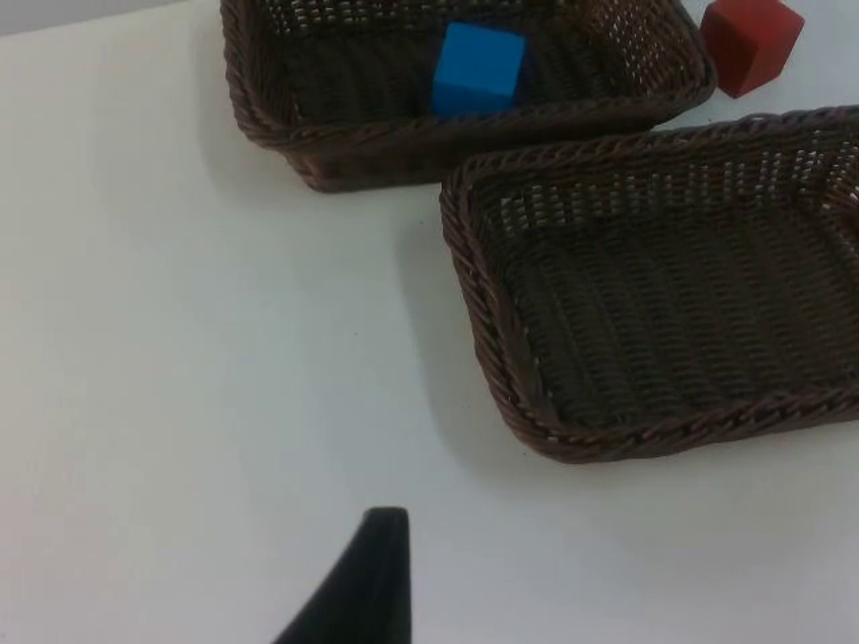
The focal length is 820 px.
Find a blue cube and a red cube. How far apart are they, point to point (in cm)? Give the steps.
Blue cube: pixel (481, 59), depth ≈ 50.2 cm
Red cube: pixel (749, 34), depth ≈ 56.0 cm
Offset in the image plane ≈ 18.7 cm
Depth offset = 56.0 - 50.2 = 5.8 cm
Straight-line distance = √(offset in the image plane² + depth offset²) = √(18.7² + 5.8²) = 19.6 cm
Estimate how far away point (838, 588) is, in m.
0.401
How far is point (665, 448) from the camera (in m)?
0.377
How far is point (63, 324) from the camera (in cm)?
46.3
